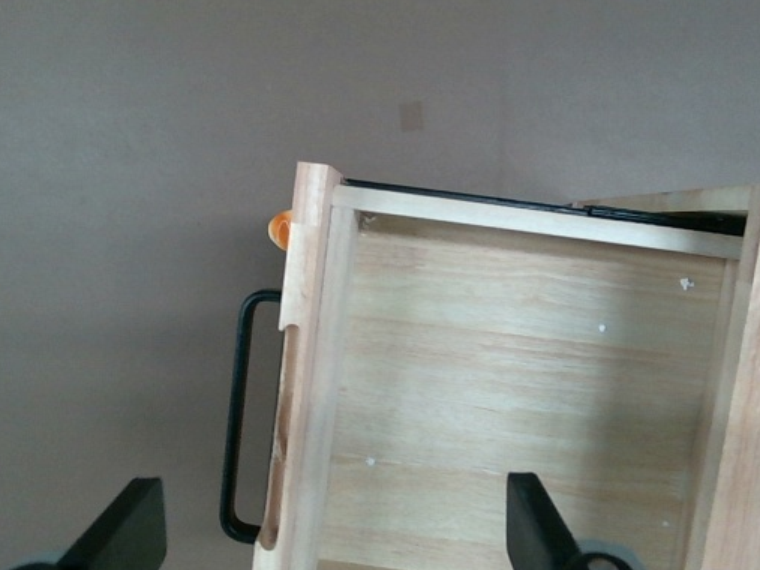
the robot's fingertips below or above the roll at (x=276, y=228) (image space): below
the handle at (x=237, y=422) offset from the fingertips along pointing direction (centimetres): 20.1
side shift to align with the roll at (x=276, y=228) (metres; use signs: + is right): -0.085
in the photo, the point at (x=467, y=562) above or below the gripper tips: below
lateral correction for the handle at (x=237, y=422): left
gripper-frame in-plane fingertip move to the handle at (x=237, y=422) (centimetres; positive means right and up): [-7.5, -7.9]
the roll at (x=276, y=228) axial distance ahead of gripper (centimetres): 43.9
